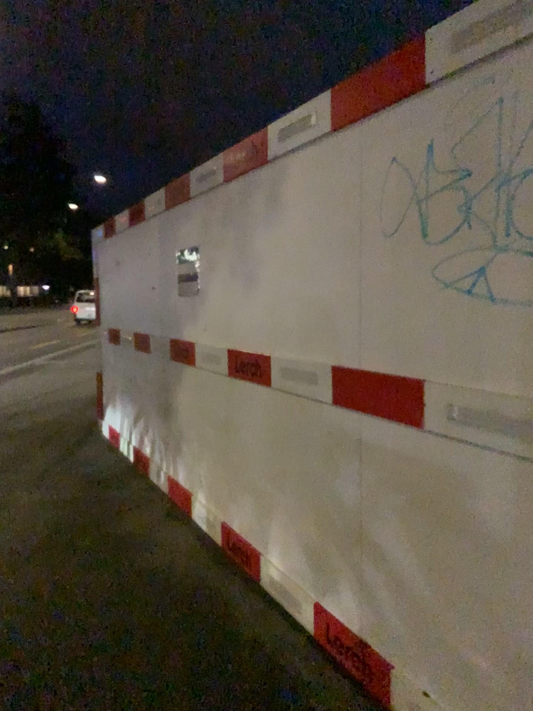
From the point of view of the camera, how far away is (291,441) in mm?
2605

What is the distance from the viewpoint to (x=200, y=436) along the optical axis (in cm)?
370

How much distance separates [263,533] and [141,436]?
2.21 meters

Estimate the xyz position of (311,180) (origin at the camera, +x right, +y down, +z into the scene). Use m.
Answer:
(0.18, -0.66, 2.34)

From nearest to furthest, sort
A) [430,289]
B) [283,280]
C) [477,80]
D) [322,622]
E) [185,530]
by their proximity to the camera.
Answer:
1. [477,80]
2. [430,289]
3. [322,622]
4. [283,280]
5. [185,530]

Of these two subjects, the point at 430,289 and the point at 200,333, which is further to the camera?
the point at 200,333

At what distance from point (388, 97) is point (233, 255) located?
1.38 meters

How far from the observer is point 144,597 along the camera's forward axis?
2752 mm

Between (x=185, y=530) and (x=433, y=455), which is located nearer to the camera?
(x=433, y=455)

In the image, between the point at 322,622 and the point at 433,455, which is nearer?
the point at 433,455

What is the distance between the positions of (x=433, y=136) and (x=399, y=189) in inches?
7.8

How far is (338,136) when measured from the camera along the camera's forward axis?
2.14 metres

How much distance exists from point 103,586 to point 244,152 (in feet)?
7.21

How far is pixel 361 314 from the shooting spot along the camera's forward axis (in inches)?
82.4

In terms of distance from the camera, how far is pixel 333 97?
2.13 m

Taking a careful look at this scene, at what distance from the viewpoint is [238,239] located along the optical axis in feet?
9.94

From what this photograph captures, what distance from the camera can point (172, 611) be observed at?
8.62ft

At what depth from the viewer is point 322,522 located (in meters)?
2.39

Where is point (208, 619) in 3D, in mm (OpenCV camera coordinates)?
(-245, 1165, 2555)

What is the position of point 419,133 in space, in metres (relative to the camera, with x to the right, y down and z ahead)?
(0.46, -0.64, 1.77)

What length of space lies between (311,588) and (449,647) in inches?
32.2

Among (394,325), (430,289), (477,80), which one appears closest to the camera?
(477,80)

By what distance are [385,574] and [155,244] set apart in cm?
304
